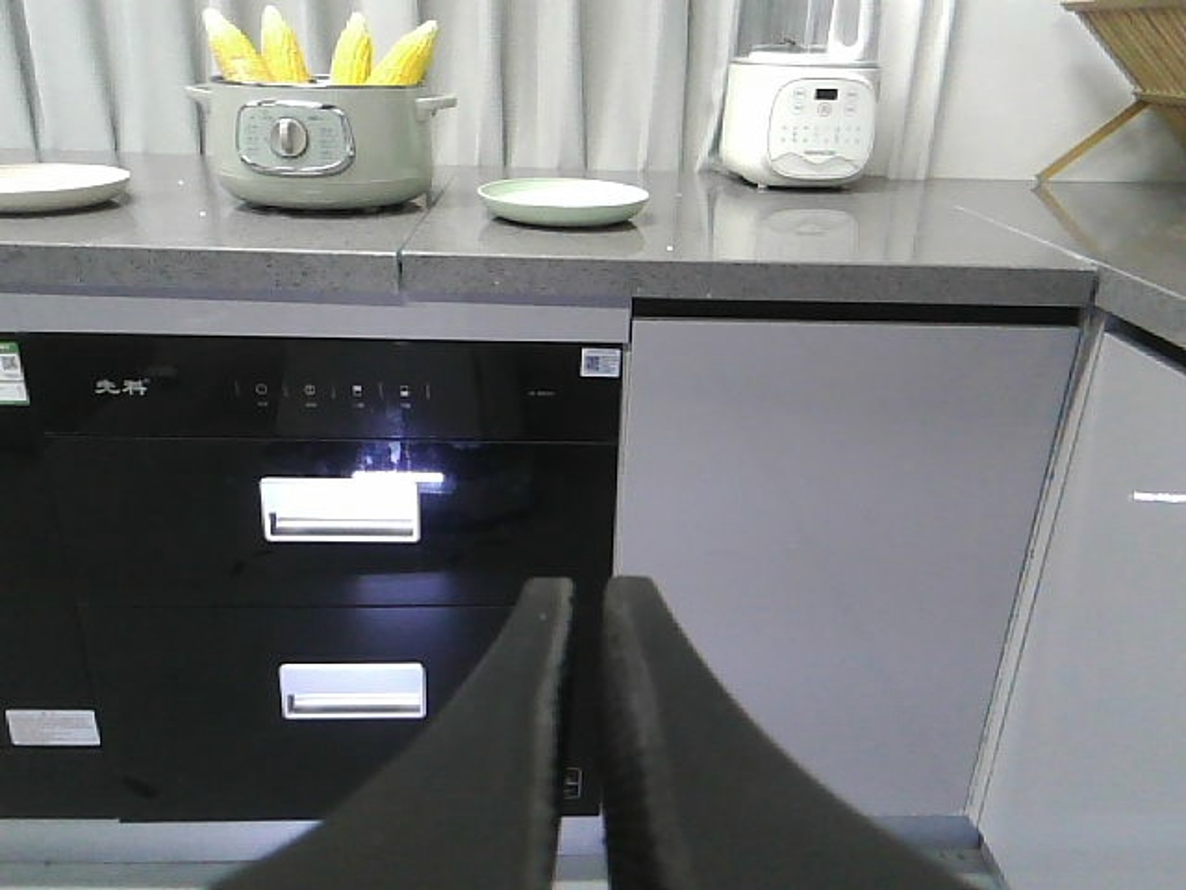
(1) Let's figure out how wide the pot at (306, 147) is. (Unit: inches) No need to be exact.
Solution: 5in
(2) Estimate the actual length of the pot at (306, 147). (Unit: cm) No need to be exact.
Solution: 24cm
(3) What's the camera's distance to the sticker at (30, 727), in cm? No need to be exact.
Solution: 108cm
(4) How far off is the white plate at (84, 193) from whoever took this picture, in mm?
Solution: 981mm
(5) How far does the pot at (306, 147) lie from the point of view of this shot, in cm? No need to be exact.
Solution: 96cm
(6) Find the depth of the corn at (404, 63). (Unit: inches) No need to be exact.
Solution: 41in
